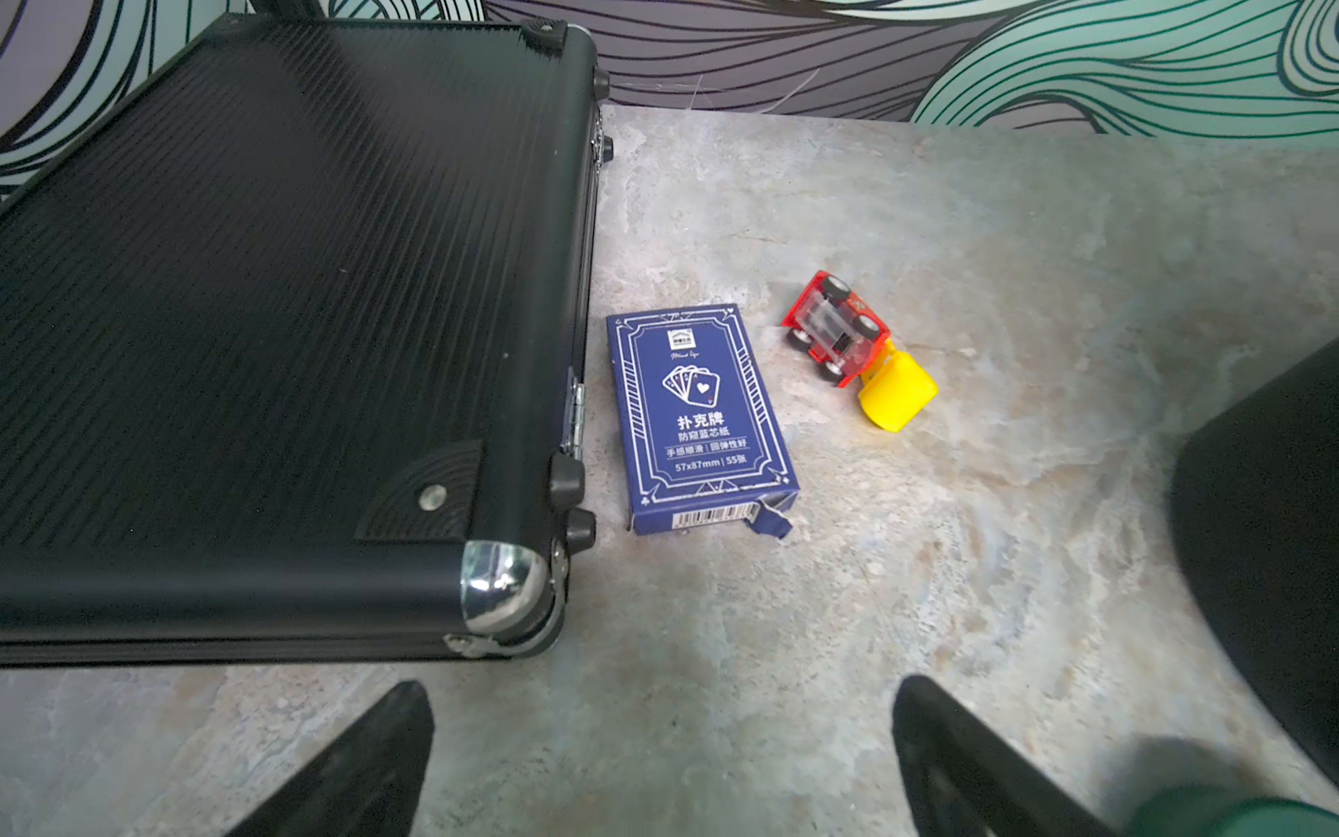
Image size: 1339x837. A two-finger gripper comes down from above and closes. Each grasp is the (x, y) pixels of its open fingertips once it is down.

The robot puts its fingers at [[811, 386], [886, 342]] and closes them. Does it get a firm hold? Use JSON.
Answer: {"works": true}

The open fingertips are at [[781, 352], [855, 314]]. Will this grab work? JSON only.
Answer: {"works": true}

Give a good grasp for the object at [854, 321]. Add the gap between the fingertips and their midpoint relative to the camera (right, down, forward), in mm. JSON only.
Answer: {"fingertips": [[799, 393], [899, 338]], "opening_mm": 61, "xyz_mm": [85, -26, 210]}

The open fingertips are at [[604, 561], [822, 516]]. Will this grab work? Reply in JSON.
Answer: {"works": false, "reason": "slips"}

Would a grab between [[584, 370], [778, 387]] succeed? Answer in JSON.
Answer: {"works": true}

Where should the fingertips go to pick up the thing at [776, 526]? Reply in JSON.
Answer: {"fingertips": [[593, 439], [786, 414]]}

